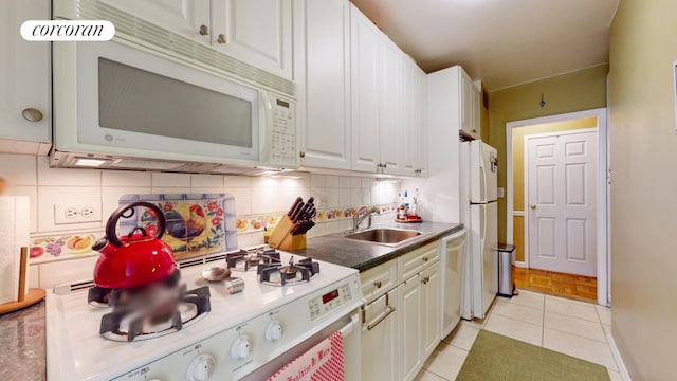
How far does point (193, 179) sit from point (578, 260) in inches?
187

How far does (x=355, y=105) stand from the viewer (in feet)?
5.42

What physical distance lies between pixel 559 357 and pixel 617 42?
7.62ft

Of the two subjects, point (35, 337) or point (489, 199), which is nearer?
point (35, 337)

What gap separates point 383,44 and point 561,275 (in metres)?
3.91

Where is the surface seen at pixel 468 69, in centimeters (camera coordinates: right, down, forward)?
(139, -130, 287)

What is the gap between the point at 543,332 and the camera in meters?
2.25

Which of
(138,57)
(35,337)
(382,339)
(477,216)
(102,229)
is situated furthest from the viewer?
(477,216)

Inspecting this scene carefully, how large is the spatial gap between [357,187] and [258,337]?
1.54 m

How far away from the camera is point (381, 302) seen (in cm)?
130

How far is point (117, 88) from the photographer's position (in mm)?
727

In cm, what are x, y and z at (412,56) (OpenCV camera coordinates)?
(72, -132, 263)

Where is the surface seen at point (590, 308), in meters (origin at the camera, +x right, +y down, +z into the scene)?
(2.53, 1.18, 2.68)

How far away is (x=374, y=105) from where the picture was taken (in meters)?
1.83

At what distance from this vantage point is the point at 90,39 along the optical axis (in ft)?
2.21

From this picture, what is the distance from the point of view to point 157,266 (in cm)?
72

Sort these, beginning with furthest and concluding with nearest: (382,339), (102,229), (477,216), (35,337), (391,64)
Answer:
(477,216)
(391,64)
(382,339)
(102,229)
(35,337)

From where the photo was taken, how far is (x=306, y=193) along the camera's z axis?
1740 millimetres

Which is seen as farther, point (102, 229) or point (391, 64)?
point (391, 64)

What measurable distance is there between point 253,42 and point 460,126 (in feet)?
6.53

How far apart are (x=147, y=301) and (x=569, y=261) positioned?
482 cm

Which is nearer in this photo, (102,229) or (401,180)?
(102,229)

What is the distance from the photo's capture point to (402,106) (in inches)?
85.4
